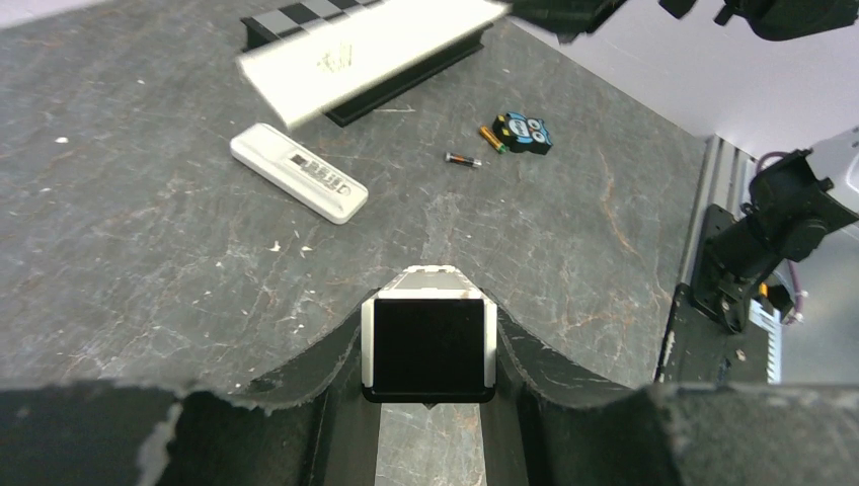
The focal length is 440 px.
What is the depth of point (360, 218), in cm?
41.7
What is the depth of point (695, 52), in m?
0.68
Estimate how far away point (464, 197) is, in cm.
47.4
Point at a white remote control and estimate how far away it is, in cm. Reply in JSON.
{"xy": [266, 151], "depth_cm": 40.2}
